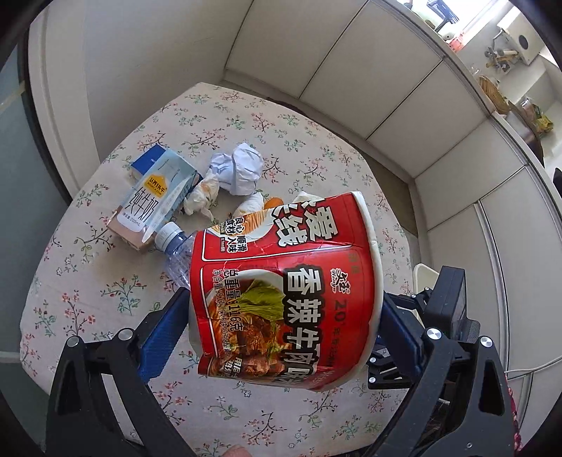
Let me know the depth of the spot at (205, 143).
31.8 cm or so.

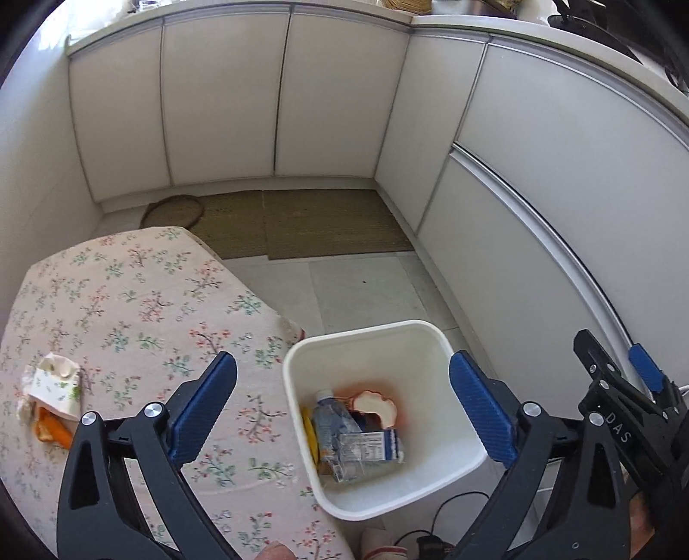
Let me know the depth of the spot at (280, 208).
92.5 cm or so.

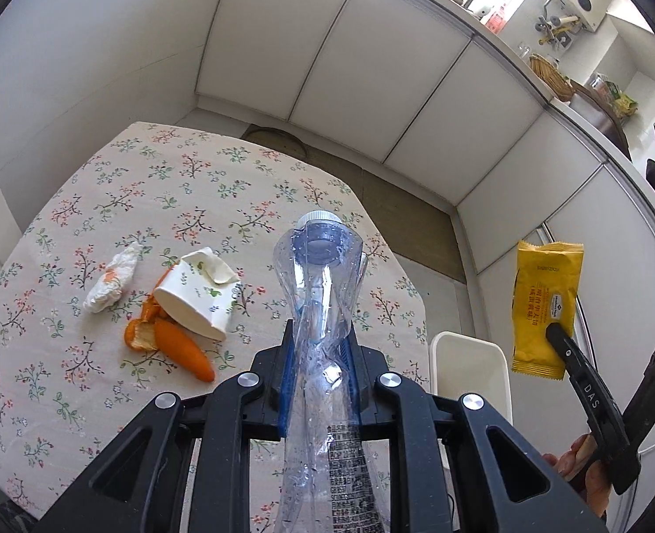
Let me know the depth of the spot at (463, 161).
92.7 cm or so.

